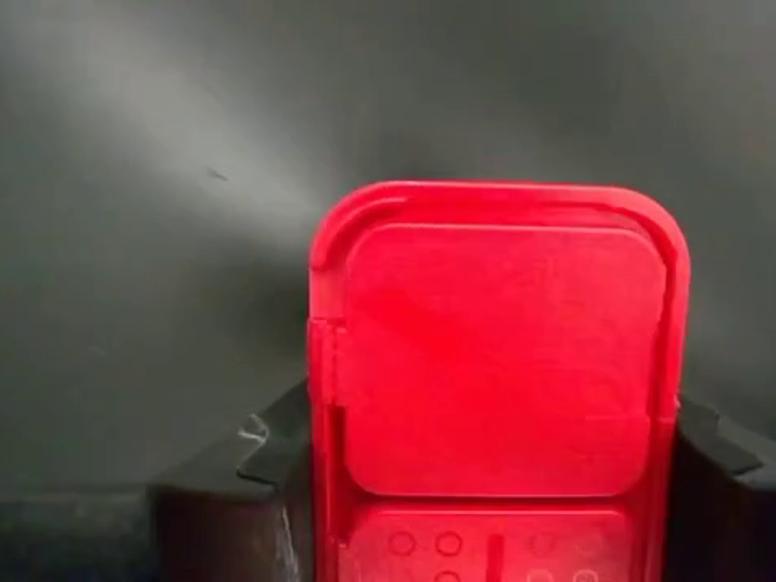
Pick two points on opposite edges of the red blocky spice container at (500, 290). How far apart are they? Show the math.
Actual size ≈ 4.7 cm
Opposite edges: (309, 382), (678, 382)
Apparent size = 678 - 309 = 369 px
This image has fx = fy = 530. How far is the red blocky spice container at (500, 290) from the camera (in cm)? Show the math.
Distance from the camera = focal length × actual size / apparent size = 530 × 4.7 / 369 = 6.8 cm
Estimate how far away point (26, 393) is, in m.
0.15
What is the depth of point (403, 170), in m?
0.14
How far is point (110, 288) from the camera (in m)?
0.15
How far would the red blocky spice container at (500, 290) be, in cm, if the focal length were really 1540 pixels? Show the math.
Distance from the camera = focal length × actual size / apparent size = 1540 × 4.7 / 369 = 19.6 cm
